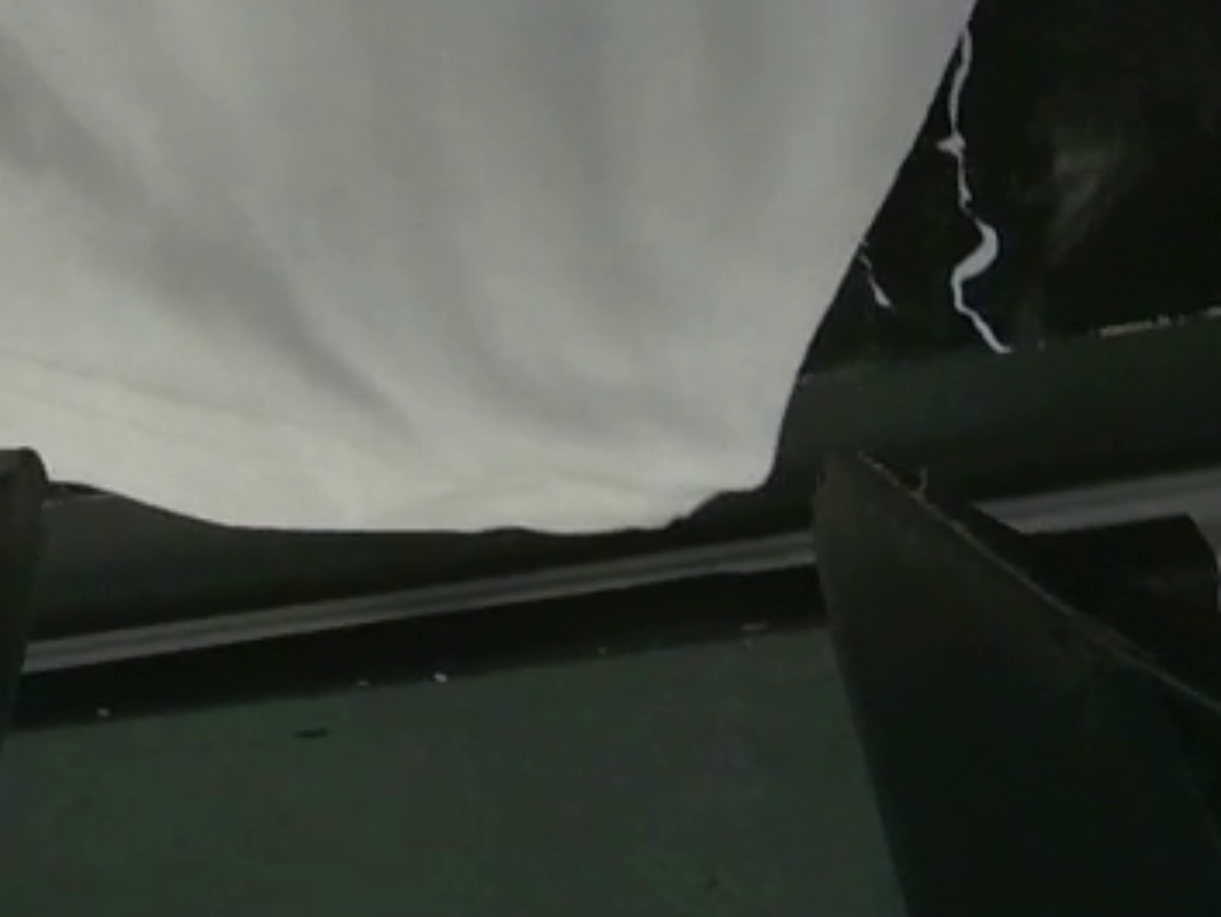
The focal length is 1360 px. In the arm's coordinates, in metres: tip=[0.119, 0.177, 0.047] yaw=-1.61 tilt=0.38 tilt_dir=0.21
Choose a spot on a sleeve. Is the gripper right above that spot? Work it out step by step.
Sleeve: pixel (295, 25)
Spot straight below the gripper: (457, 322)
Offset right in the picture ≈ -0.020 m
Offset up in the picture ≈ 0.041 m
Picture right, in the arm's axes = (cos(yaw), sin(yaw)) = (cos(-1.61), sin(-1.61)) = (-0.039, -0.999)
Picture up, in the arm's axes = (-sin(yaw), cos(yaw)) = (0.999, -0.039)
Move = offset right · picture right + offset up · picture up = -0.020 · (-0.039, -0.999) + 0.041 · (0.999, -0.039) = (0.042, 0.018) m
Target = tip + move = (0.119, 0.177) + (0.042, 0.018) = (0.161, 0.195) m
Length of the move = √(0.042² + 0.018²) = 0.046 m
Lined up (within 0.02 m)? 0.046 ≥ 0.02, so no
